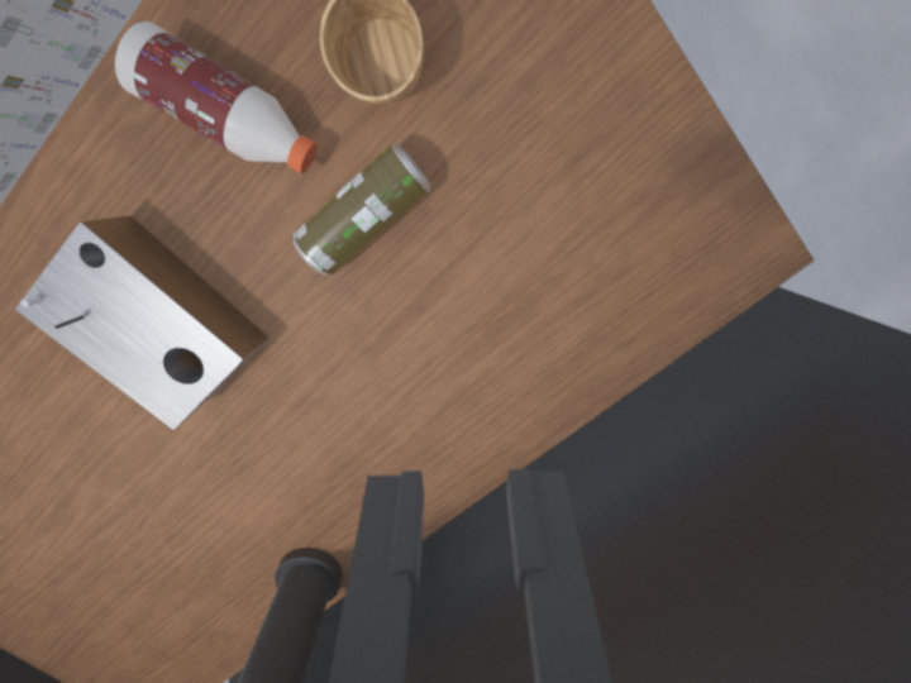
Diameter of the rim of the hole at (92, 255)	24 mm
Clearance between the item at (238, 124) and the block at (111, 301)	117 mm
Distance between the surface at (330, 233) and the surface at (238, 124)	111 mm
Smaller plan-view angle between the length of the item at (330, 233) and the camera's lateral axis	39 deg
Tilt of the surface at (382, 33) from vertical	90 deg
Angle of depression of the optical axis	69 deg
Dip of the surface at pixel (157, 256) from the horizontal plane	90 deg
